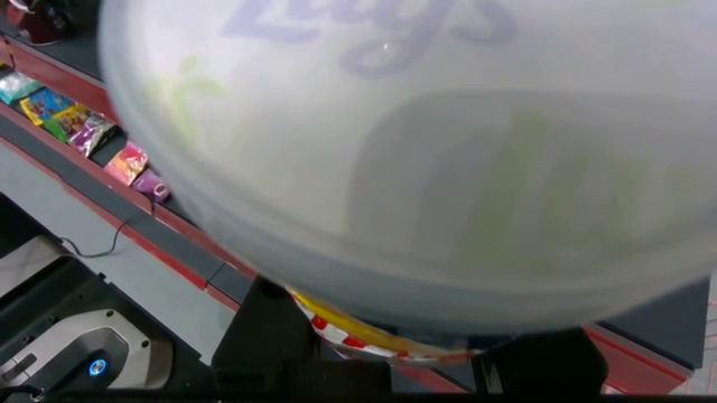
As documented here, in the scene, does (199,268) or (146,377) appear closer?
(146,377)

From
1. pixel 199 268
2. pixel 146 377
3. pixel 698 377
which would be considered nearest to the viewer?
pixel 698 377

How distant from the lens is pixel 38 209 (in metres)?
1.51

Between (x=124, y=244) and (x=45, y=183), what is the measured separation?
1.761ft

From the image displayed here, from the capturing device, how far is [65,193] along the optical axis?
5.043ft

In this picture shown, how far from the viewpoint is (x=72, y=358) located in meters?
0.38

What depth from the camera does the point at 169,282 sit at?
129.0 centimetres

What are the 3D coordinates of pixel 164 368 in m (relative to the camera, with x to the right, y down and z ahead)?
(-0.197, 0.172, 0.380)

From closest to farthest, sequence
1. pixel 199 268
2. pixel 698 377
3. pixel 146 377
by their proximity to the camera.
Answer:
1. pixel 698 377
2. pixel 146 377
3. pixel 199 268

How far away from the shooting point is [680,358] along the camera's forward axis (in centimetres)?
25.0

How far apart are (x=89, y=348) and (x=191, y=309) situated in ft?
2.98

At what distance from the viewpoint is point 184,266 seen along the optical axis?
4.146 ft

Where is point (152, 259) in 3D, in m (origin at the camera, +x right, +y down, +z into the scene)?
(-0.735, 0.213, 1.342)

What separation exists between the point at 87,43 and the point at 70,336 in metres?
0.42

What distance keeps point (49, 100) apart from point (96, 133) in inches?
8.05

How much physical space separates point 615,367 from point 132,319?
0.45m

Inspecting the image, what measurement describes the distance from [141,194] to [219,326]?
1.739 ft

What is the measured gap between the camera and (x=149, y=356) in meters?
0.38

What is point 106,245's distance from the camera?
139.2 cm

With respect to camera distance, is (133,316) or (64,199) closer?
(133,316)

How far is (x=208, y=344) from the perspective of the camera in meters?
1.19

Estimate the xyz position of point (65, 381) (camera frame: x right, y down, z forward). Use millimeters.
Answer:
(-291, 181, 374)

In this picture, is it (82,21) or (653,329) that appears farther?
(82,21)
